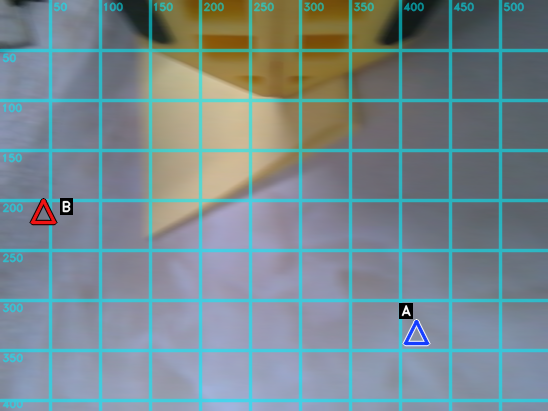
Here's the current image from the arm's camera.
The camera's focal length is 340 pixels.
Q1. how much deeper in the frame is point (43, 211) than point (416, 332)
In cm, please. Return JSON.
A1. {"answer_cm": 17.2}

